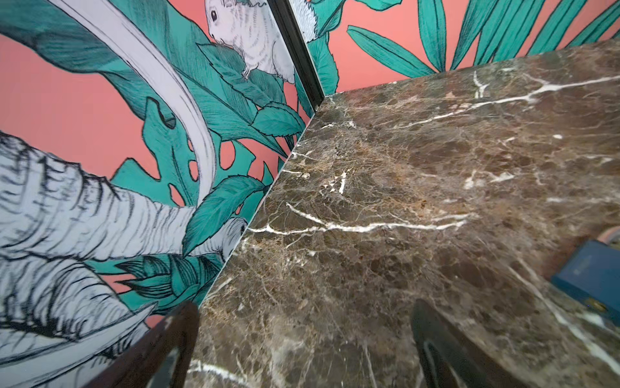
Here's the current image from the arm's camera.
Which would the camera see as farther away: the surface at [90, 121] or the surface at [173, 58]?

the surface at [173, 58]

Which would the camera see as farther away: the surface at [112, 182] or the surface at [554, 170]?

the surface at [112, 182]

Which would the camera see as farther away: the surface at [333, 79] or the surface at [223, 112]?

the surface at [333, 79]

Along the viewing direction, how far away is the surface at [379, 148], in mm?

334 millimetres

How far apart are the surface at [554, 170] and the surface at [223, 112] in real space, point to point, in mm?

422 millimetres

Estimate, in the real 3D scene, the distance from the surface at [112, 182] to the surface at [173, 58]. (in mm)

171 millimetres

